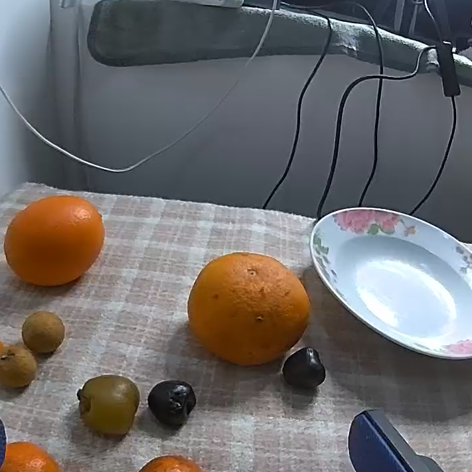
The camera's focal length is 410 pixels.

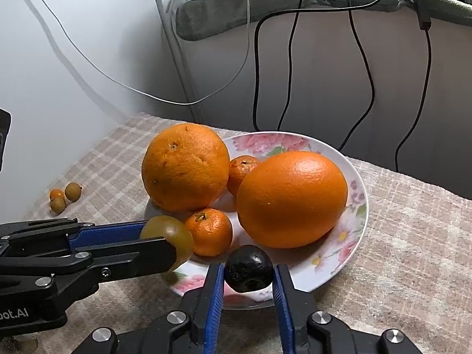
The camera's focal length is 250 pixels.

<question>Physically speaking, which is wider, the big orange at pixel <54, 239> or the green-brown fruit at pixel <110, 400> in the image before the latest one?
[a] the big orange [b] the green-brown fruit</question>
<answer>[a] the big orange</answer>
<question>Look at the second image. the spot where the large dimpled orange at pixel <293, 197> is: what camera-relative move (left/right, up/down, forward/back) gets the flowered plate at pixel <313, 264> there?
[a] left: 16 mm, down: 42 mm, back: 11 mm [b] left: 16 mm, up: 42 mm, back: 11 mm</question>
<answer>[b] left: 16 mm, up: 42 mm, back: 11 mm</answer>
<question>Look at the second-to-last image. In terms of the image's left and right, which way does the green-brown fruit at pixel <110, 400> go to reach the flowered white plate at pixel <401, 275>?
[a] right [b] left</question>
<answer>[a] right</answer>
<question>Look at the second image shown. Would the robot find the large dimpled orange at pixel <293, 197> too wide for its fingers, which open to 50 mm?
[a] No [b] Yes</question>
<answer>[b] Yes</answer>
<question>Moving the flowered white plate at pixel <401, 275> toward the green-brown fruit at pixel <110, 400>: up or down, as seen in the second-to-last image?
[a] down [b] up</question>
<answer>[a] down</answer>
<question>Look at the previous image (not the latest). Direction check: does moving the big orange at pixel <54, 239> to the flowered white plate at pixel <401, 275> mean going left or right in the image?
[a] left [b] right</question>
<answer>[b] right</answer>
